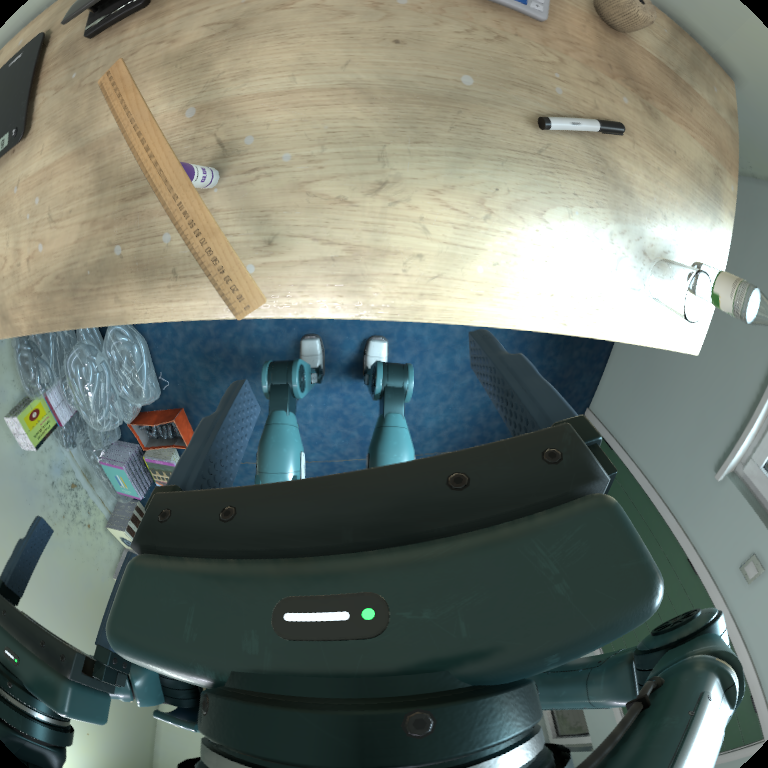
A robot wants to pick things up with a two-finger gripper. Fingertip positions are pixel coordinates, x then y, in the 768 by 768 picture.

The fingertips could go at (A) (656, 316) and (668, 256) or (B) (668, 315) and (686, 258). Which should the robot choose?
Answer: B

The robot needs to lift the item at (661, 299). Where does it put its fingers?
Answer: [[667, 314], [684, 258]]

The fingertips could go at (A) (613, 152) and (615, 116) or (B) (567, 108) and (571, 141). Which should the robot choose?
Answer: B

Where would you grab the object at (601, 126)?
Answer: [[579, 112], [585, 139]]

